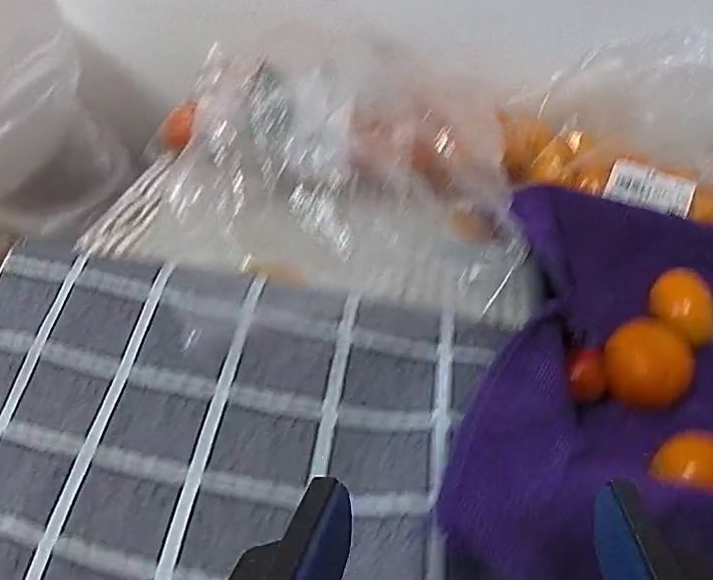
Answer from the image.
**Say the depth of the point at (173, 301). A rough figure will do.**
26cm

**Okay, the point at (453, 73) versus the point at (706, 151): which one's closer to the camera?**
the point at (706, 151)

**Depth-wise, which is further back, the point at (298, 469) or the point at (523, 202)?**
the point at (523, 202)

